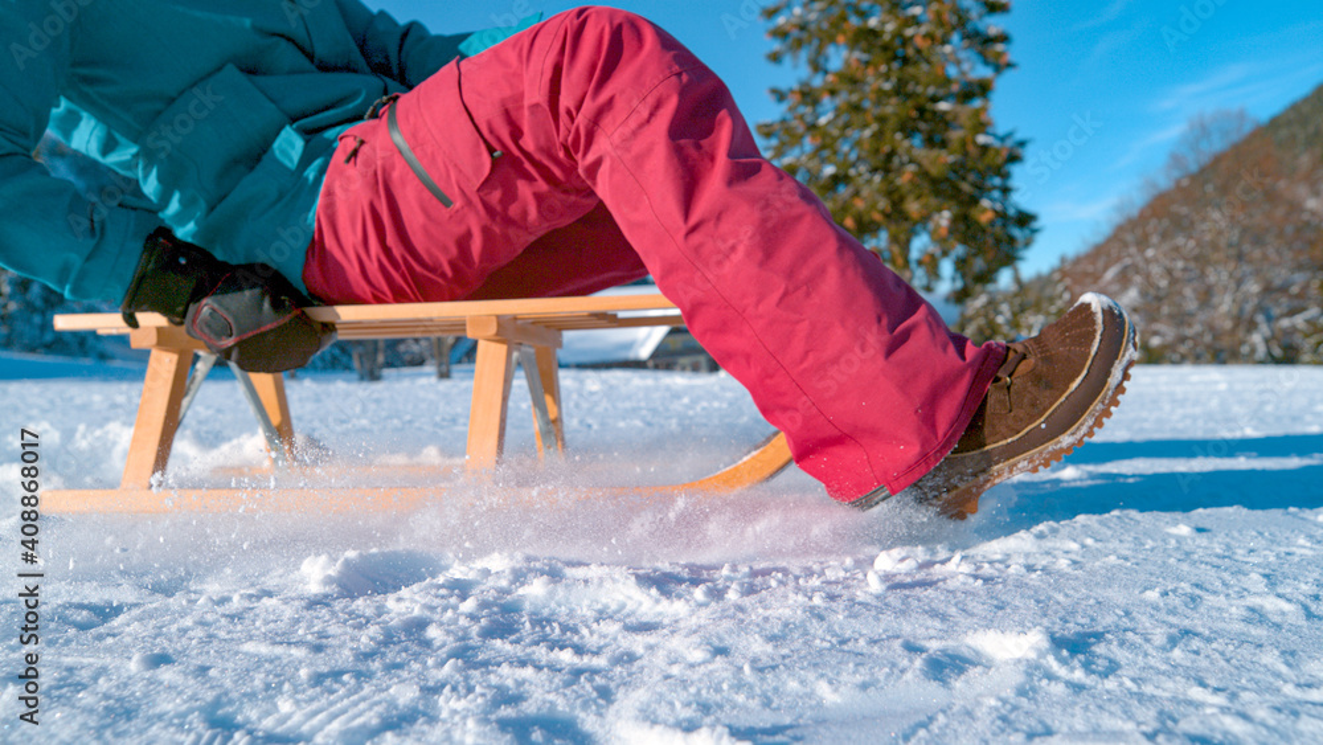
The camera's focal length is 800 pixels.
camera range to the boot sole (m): 0.790
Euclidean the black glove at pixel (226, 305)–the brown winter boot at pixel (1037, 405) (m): 0.929
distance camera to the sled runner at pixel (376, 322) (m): 1.113
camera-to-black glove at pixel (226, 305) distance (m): 0.974
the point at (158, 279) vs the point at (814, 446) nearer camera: point at (814, 446)
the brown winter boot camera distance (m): 0.789
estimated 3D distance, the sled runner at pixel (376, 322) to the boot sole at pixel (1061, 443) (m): 0.869
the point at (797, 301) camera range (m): 0.755
